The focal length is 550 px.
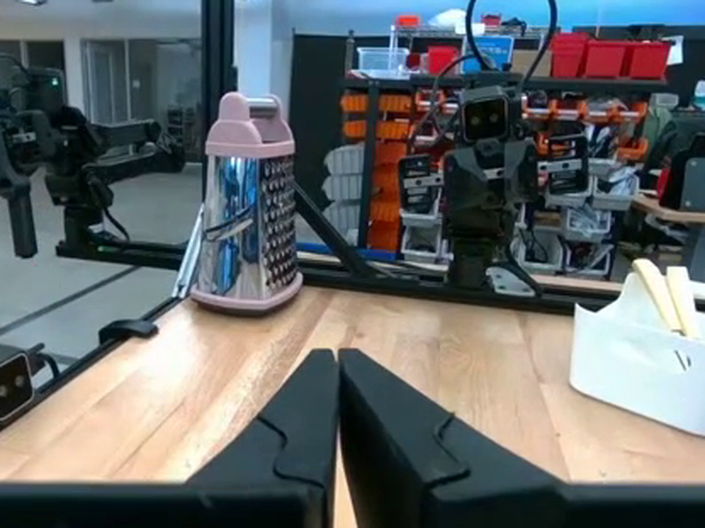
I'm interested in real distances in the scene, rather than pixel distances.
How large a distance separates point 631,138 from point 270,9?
3556 millimetres

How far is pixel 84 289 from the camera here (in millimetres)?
2996

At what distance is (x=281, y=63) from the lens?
481.9cm

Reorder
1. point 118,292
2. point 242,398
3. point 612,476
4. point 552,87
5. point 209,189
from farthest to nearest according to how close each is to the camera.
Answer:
1. point 118,292
2. point 552,87
3. point 209,189
4. point 242,398
5. point 612,476

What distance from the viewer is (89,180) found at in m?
0.800

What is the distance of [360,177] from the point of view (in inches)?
110.49

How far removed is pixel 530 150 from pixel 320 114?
330.5cm

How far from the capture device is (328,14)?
4709mm

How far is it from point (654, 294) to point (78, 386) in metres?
0.576

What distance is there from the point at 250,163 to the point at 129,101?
4.863 metres

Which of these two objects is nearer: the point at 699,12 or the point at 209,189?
the point at 209,189

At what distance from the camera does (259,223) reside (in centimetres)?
63.5

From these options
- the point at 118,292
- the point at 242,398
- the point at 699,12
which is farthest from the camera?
the point at 699,12

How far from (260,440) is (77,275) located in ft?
11.763

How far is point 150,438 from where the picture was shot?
15.77 inches

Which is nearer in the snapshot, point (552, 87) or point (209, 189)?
point (209, 189)

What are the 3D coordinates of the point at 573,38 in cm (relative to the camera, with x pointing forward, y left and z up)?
(215.8, -80.1, 83.2)

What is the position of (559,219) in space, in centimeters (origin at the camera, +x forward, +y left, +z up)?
(234.0, -82.0, 17.6)

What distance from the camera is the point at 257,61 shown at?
480.9 centimetres

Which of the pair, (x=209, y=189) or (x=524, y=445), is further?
(x=209, y=189)

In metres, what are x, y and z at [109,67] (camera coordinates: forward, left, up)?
(4.764, 2.209, 1.793)

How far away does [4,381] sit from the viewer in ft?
1.276

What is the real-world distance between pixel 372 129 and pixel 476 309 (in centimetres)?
204.9
